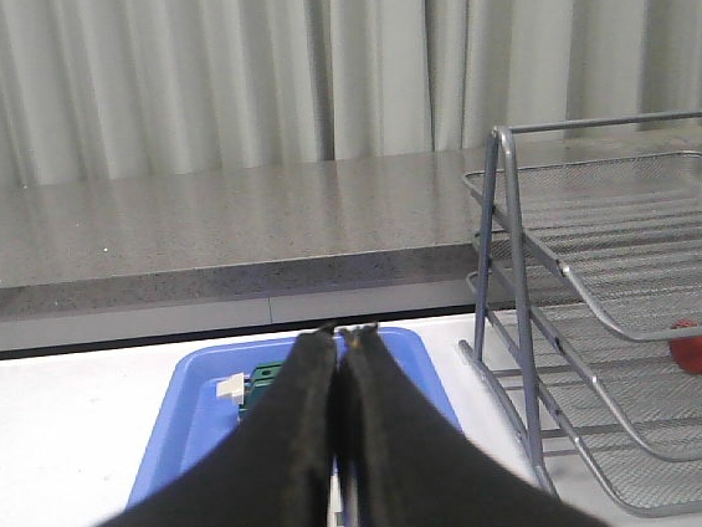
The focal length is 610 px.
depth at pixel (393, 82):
47.4 inches
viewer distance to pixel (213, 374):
26.1 inches
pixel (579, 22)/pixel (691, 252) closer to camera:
pixel (691, 252)
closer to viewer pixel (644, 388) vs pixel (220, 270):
pixel (644, 388)
